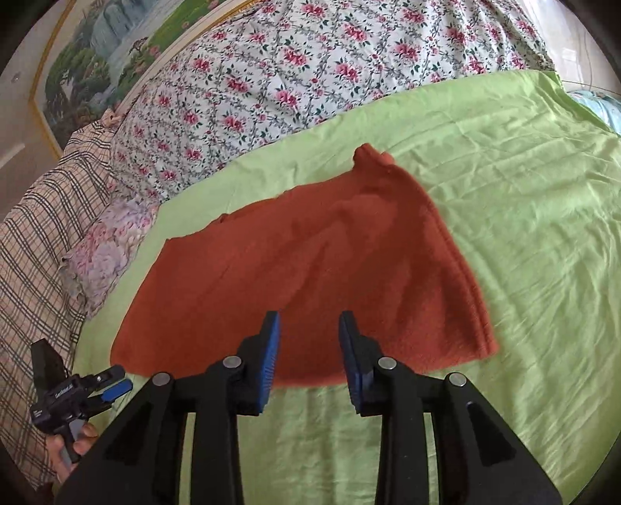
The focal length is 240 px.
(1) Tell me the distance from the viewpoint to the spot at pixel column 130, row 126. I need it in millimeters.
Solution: About 516 mm.
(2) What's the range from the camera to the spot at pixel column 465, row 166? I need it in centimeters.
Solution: About 21.9 cm.
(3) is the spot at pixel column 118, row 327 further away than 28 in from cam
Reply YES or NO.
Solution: NO.
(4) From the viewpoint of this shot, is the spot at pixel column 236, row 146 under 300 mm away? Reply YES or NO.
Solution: NO.
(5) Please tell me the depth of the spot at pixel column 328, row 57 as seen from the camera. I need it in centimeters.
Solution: About 38.3 cm.
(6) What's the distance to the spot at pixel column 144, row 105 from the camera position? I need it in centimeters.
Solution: About 47.5 cm.
